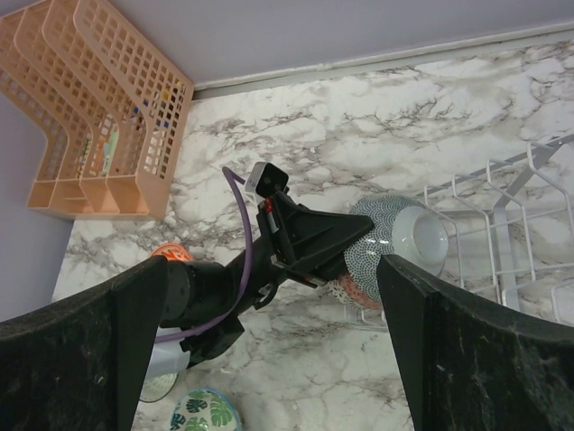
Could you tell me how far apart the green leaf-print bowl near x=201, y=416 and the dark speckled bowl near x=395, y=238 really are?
0.432 m.
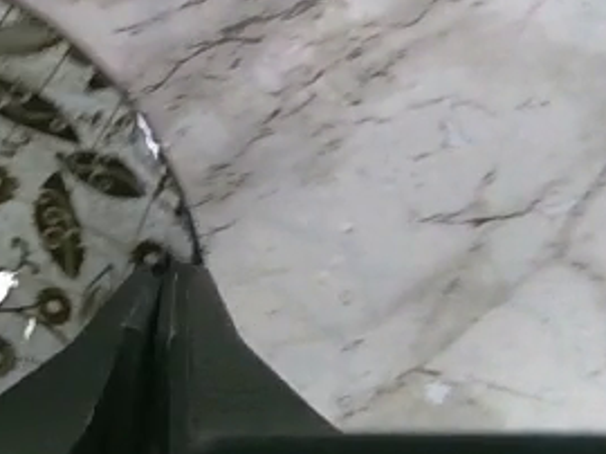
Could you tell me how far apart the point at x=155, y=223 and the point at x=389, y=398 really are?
0.074 m.
